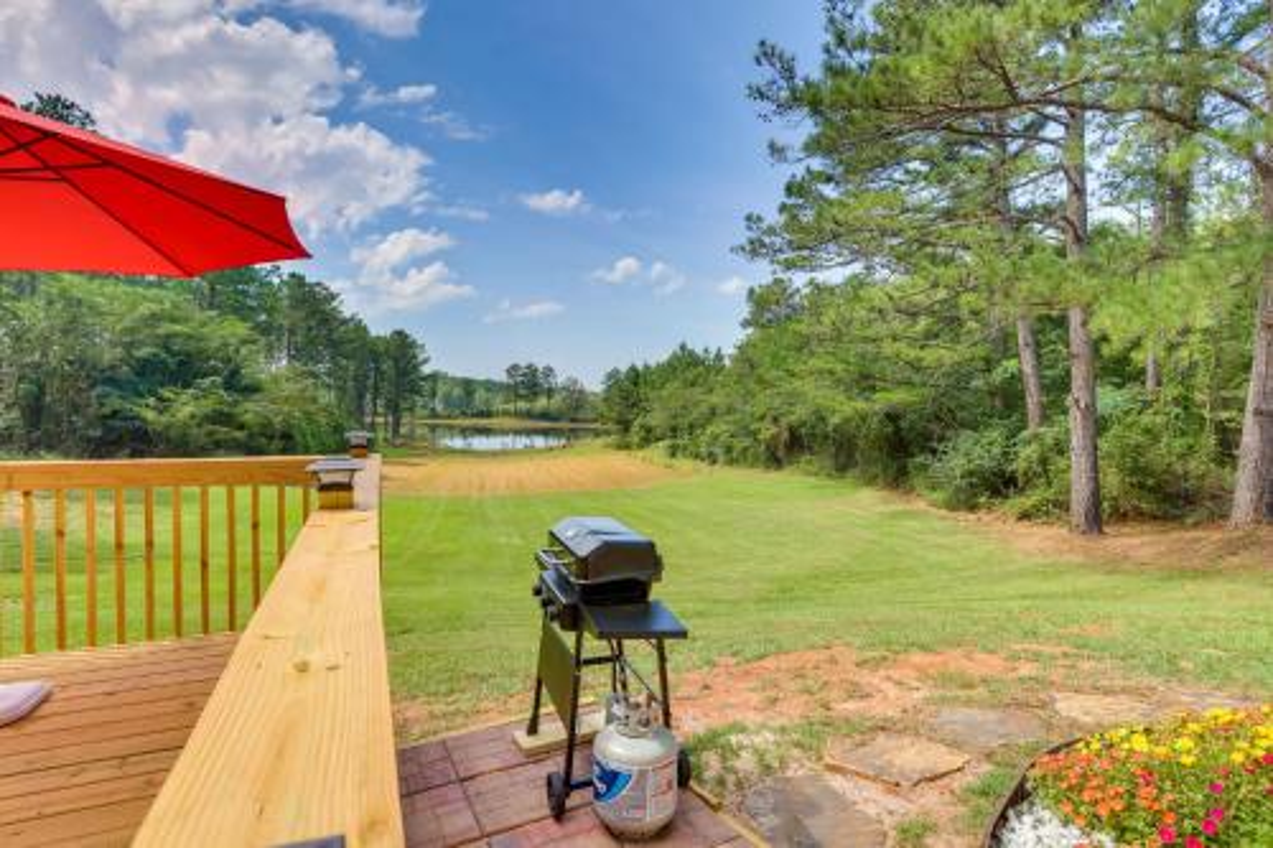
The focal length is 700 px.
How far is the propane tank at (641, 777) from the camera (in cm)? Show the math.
Endpoints: (642, 696), (642, 840)
Actual size ≈ 35.9 cm
Apparent size = 840 − 696 = 144 px
Distance from the camera = focal length × actual size / apparent size = 700 × 35.9 / 144 = 174.5 cm
